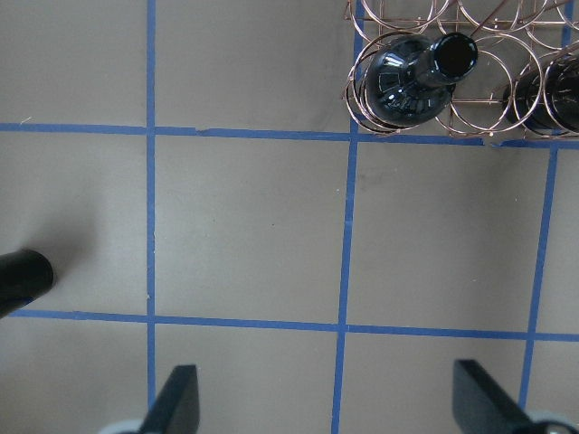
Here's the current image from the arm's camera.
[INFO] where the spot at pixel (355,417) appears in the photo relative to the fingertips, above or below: below
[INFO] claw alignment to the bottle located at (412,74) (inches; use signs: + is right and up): [+3, +6]
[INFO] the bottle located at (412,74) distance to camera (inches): 12
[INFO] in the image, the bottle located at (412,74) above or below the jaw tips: above
